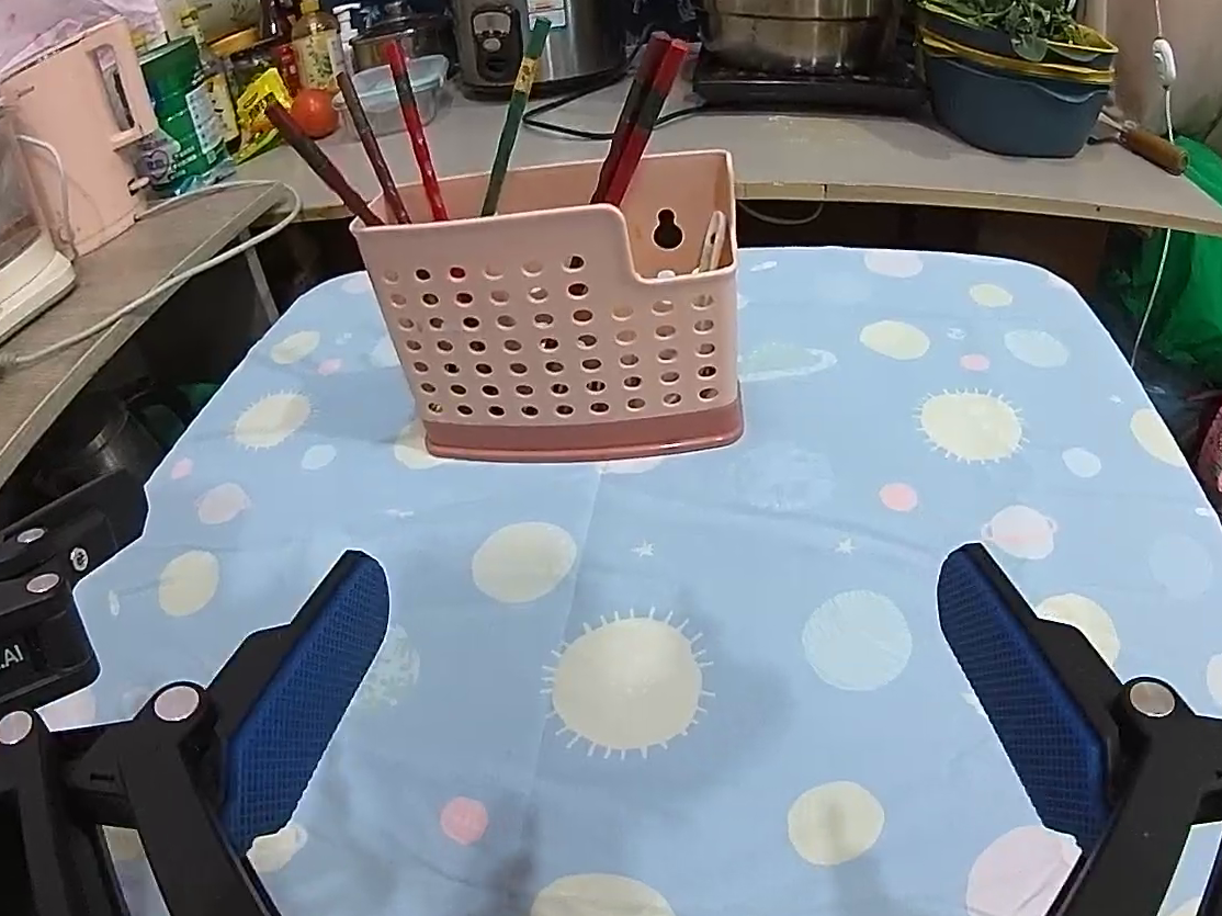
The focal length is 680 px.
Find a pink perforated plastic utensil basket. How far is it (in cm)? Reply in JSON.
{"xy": [540, 337], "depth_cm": 32.9}
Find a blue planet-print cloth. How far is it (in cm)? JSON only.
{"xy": [662, 777], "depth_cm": 22.7}
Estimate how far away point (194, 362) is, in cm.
70.3
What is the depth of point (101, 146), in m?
0.543
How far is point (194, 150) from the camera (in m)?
0.707
